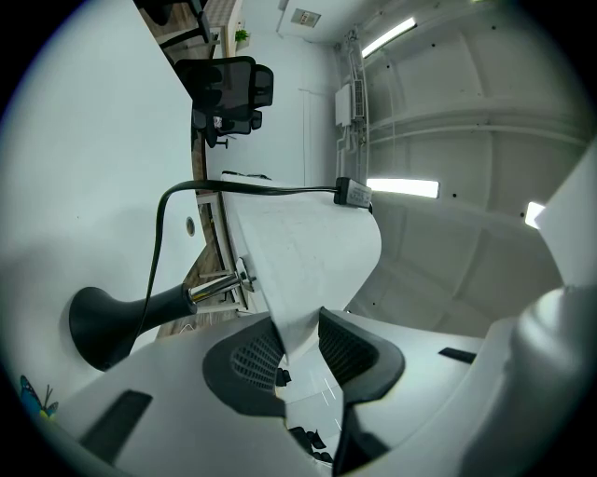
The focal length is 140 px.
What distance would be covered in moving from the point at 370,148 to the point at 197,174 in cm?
365.4

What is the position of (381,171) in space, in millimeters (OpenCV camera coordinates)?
(1774, -1515, 2656)

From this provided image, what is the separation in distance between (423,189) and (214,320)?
3.620m

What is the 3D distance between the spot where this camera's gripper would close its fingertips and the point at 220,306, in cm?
165.6

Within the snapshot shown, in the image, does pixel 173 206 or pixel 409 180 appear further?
pixel 409 180

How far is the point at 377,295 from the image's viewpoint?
3413mm

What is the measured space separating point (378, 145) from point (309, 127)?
1.600m

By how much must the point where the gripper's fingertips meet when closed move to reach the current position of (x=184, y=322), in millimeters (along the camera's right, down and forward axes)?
(-1303, 860, 1072)

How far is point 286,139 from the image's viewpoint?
8.835 feet

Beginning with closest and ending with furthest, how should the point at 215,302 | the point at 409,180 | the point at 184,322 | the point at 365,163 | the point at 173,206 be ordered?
the point at 173,206
the point at 184,322
the point at 409,180
the point at 215,302
the point at 365,163

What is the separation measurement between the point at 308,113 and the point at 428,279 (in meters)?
4.334

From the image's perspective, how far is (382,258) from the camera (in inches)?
125.61

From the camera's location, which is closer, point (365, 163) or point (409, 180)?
point (409, 180)

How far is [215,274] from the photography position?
1.860 m

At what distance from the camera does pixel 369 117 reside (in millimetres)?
2402

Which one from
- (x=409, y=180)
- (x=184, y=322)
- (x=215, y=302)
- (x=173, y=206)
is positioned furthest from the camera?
(x=215, y=302)

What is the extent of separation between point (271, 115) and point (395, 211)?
3.335 meters

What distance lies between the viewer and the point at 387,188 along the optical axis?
1834 millimetres

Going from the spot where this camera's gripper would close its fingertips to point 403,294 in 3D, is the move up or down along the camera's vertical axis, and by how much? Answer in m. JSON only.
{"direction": "down", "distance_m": 1.158}

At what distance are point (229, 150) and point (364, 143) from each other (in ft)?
8.579

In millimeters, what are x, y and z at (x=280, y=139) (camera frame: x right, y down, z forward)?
(-435, -2205, 2651)

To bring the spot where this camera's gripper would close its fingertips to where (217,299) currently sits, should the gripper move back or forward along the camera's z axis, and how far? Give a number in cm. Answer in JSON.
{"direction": "forward", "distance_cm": 229.9}

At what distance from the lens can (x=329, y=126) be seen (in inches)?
111.11

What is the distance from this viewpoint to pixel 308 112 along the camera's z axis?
2.572m

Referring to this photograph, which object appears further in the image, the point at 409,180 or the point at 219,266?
the point at 219,266

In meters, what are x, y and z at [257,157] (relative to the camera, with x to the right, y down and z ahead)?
(-0.894, -1.757, 2.658)

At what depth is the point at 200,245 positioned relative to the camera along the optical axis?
0.492 metres
